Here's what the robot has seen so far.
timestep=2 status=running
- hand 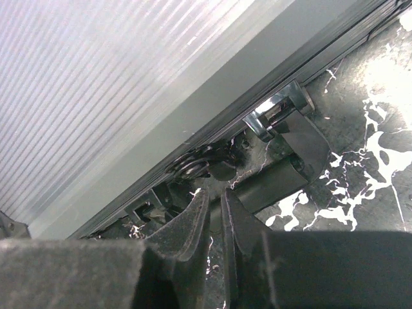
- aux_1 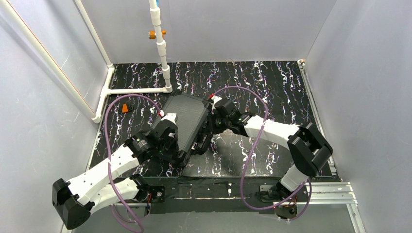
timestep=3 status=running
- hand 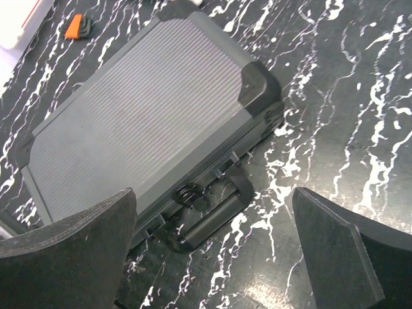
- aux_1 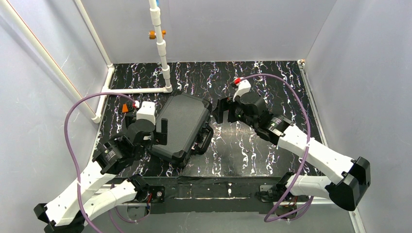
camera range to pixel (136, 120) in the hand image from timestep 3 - 34.5 cm
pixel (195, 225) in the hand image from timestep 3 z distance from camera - 36.5 cm
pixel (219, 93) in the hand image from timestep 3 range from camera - 31.6 cm
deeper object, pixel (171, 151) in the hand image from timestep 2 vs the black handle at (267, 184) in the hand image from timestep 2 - the black handle at (267, 184) in the hand image from timestep 2
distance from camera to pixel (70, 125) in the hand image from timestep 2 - 16.0 cm
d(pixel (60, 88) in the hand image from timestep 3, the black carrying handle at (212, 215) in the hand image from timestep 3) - 39.9 cm
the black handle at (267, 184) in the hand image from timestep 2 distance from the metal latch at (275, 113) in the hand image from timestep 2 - 5.7 cm
